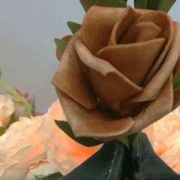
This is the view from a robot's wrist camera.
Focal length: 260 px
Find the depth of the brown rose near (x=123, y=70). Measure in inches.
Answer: The brown rose near (x=123, y=70) is at a depth of 3.5 in.
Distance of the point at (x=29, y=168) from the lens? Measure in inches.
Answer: The distance between the lens and the point at (x=29, y=168) is 9.0 in.
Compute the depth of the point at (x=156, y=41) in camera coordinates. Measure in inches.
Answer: The point at (x=156, y=41) lies at roughly 3.4 in from the camera.
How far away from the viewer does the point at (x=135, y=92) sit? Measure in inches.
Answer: The depth of the point at (x=135, y=92) is 3.5 in.
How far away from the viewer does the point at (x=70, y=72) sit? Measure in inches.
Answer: The point at (x=70, y=72) sits 3.8 in from the camera.
